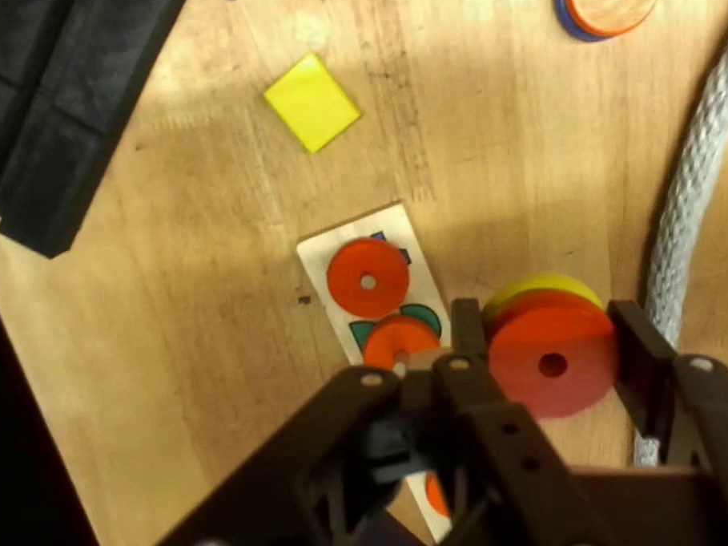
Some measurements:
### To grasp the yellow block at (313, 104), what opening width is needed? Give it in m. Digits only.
0.033

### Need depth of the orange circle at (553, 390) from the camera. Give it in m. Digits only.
0.151

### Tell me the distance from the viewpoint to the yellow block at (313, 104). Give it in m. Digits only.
0.253

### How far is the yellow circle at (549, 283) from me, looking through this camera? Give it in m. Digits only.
0.159

